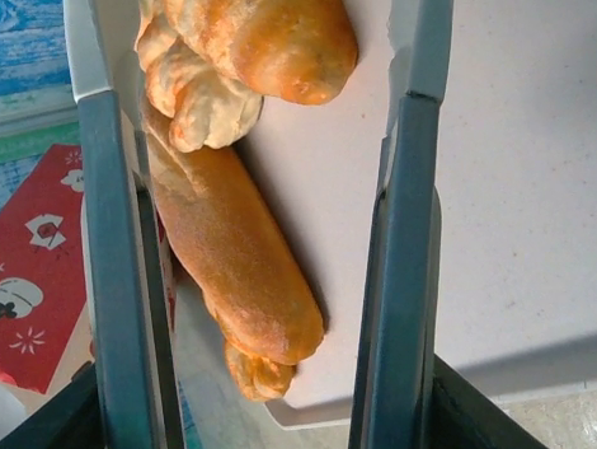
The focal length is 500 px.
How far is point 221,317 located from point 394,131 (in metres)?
0.210

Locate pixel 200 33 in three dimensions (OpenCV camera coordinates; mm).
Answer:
(-37, -72, 183)

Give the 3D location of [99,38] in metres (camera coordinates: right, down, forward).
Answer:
(-0.033, -0.031, 0.080)

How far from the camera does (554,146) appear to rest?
0.406 feet

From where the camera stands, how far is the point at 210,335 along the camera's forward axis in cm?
53.1

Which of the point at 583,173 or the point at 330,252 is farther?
the point at 330,252

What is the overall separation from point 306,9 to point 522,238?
0.097m

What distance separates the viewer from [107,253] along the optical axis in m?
0.073

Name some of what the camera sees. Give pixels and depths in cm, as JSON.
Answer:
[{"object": "loaf", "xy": [236, 253], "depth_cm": 24.9}]

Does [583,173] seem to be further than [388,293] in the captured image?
Yes

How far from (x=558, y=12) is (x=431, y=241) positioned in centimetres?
7.1

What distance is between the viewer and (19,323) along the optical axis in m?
0.353

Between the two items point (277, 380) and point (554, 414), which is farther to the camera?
point (277, 380)

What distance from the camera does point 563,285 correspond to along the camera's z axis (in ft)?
0.443

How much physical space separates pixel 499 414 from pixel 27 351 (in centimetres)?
35.3

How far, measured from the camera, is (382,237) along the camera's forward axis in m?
0.077

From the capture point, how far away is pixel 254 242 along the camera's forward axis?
0.252 meters

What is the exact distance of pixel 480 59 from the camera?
133 millimetres
